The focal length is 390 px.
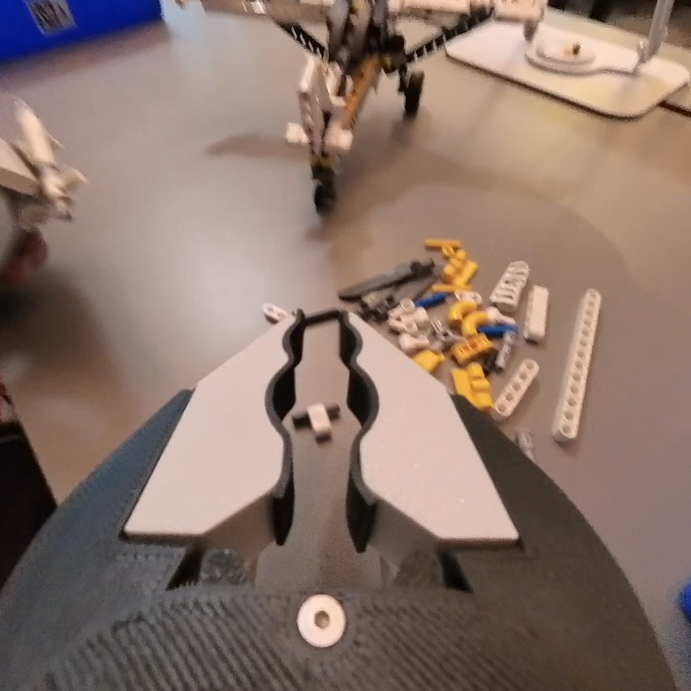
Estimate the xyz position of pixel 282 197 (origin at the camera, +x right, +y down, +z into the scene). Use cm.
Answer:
(-4.9, -11.1, 29.3)

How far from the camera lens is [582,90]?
0.404 m

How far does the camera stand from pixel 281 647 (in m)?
0.047

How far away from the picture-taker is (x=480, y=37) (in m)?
0.479

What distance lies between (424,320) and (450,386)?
0.041m

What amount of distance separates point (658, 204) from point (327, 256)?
0.832 ft

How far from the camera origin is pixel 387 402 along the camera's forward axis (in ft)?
0.301

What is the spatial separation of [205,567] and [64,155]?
38.0 cm

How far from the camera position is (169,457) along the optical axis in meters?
0.075

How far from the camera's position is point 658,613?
0.154 m

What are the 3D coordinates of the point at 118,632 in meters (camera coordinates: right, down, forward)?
(-0.028, 0.036, 0.047)

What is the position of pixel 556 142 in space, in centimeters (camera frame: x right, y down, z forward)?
(18.2, -17.6, 35.4)

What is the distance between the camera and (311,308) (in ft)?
0.761

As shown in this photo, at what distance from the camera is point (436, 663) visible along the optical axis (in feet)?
0.153

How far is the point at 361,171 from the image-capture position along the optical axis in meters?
0.316

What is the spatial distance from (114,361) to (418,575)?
0.656 feet

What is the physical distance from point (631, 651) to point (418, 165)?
33.1 cm
